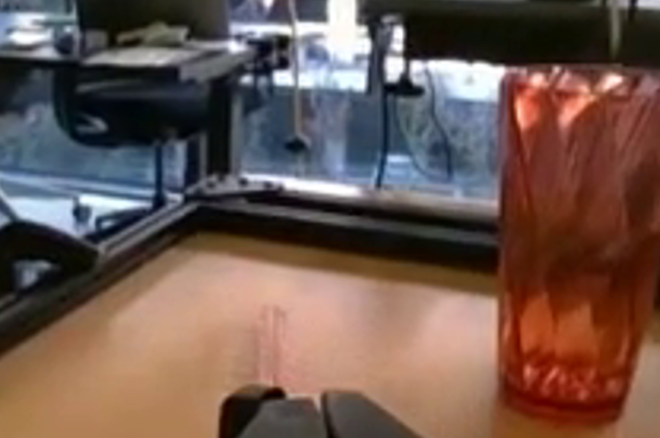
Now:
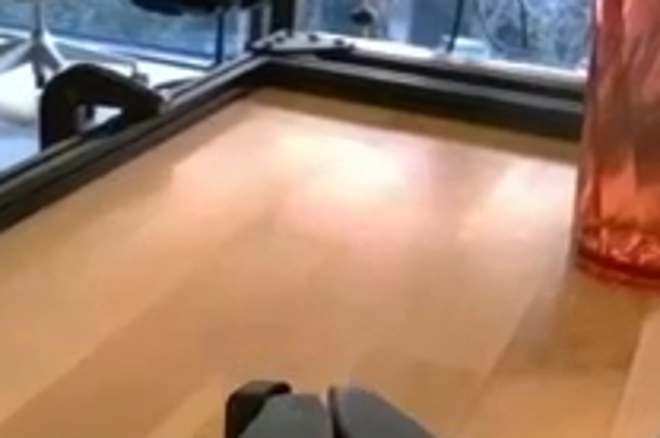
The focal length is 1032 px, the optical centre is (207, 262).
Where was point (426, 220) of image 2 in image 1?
[362, 359]
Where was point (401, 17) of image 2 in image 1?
[336, 137]
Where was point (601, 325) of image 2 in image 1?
out of view
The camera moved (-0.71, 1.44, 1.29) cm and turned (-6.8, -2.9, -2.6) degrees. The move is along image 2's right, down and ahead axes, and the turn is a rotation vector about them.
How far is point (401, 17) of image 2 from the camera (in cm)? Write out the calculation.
In image 1: (336, 137)
Lens distortion: small
With the camera's turn undone = (336, 137) rotated by (6.8, 2.9, 2.6) degrees = (401, 16)
Shift in y = 16 - 17 = -1 px, too small to triangulate
Depth ≈ 289.5 cm
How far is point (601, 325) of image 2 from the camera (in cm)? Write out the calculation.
In image 1: out of view, so can't triangulate
Depth ≈ 44.2 cm
